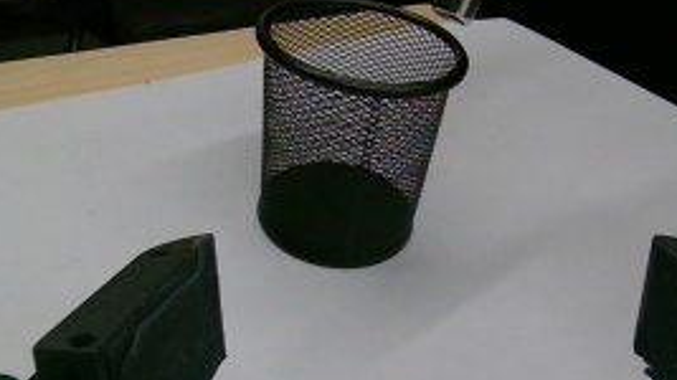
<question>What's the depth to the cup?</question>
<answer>27.2 cm.</answer>
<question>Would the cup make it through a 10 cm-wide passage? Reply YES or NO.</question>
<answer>YES.</answer>
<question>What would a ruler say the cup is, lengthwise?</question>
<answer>12.6 cm.</answer>
